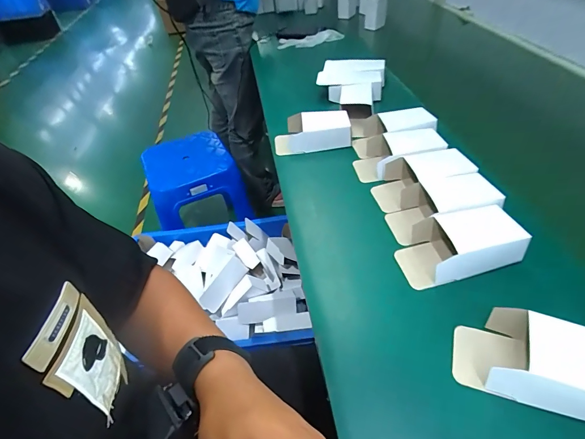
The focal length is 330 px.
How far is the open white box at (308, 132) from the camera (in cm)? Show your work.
Endpoints: (274, 138), (351, 130)
Real span ≈ 14.9 cm
Span in the image = √((351 − 274)² + (138 − 130)²) = 77 px
Depth = focal length × real span ÷ span in the image = 330 × 14.9 ÷ 77 = 63.9 cm
